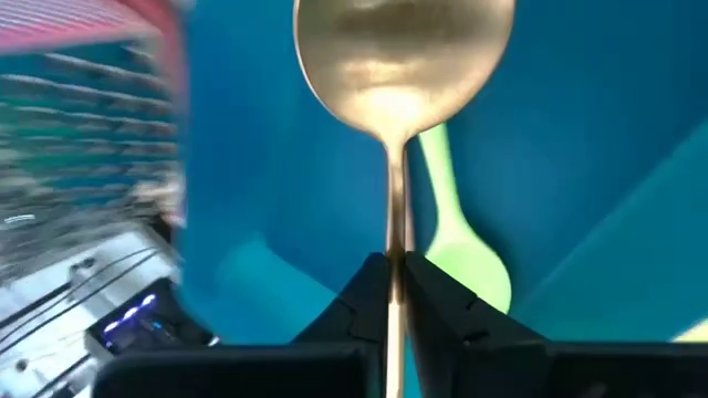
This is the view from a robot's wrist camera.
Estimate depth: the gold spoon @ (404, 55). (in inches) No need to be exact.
4 in

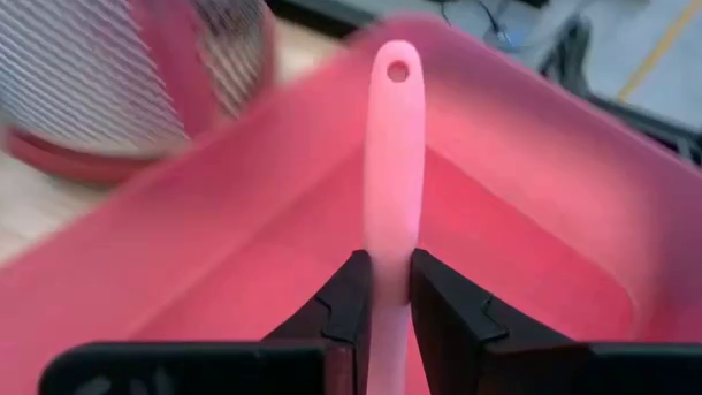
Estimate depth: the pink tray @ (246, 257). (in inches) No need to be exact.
7 in

